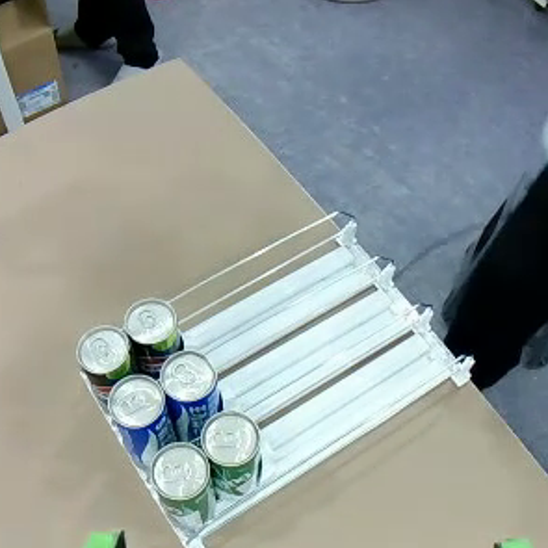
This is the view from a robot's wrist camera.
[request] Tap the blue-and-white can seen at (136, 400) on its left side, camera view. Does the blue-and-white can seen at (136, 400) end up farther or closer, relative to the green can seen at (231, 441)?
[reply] closer
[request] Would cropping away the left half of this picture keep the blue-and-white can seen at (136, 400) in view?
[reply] no
